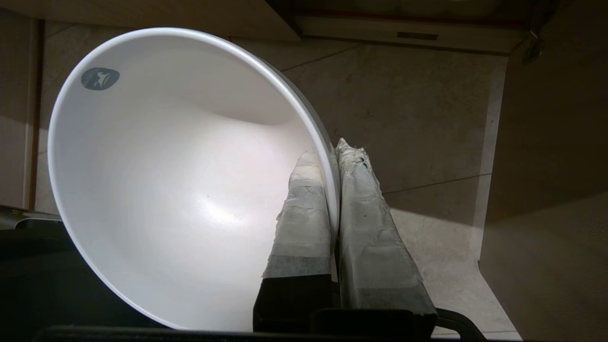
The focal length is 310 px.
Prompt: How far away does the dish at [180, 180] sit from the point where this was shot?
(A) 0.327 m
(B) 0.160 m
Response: (B)

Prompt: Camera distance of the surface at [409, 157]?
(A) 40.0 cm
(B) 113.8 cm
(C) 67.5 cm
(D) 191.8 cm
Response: (C)

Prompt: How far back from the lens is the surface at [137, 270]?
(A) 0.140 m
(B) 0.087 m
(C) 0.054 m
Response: (A)

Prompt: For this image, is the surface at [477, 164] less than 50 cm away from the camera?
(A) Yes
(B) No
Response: (B)

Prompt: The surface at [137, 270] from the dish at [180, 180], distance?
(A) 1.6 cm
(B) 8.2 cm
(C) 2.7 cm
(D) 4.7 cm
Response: (D)

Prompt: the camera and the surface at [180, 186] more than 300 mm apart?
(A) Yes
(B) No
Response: (B)

